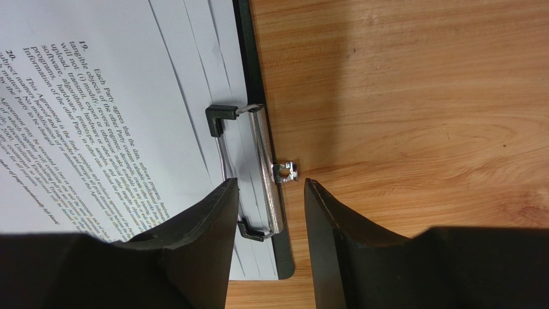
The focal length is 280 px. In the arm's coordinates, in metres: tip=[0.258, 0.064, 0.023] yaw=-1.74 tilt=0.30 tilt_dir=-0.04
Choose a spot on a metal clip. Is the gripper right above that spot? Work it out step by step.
Metal clip: at (267, 171)
Where the gripper would land: (270, 177)
Gap right in the image ≈ -0.001 m
Gap up in the image ≈ 0.003 m
Image right, in the arm's axes = (cos(yaw), sin(yaw)) = (cos(-1.74), sin(-1.74)) = (-0.168, -0.986)
Image up, in the arm's axes = (-sin(yaw), cos(yaw)) = (0.986, -0.168)
Move = gap right * image right + gap up * image up = -0.001 * (-0.168, -0.986) + 0.003 * (0.986, -0.168) = (0.003, 0.000) m
Target = tip + move = (0.258, 0.064) + (0.003, 0.000) = (0.261, 0.064) m
Distance to move = sqrt(0.003^2 + 0.000^2) = 0.003 m
Lined up (within 0.02 m)? 0.003 < 0.02, so yes
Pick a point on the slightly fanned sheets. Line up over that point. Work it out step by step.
Slightly fanned sheets: at (97, 77)
Where the gripper would land: (270, 177)
Gap right in the image ≈ -0.083 m
Gap up in the image ≈ 0.056 m
Image right, in the arm's axes = (cos(yaw), sin(yaw)) = (cos(-1.74), sin(-1.74)) = (-0.168, -0.986)
Image up, in the arm's axes = (-sin(yaw), cos(yaw)) = (0.986, -0.168)
Move = gap right * image right + gap up * image up = -0.083 * (-0.168, -0.986) + 0.056 * (0.986, -0.168) = (0.069, 0.072) m
Target = tip + move = (0.258, 0.064) + (0.069, 0.072) = (0.327, 0.136) m
Distance to move = sqrt(0.069^2 + 0.072^2) = 0.100 m
Lined up before moving (within 0.02 m)? 0.100 >= 0.02, so no
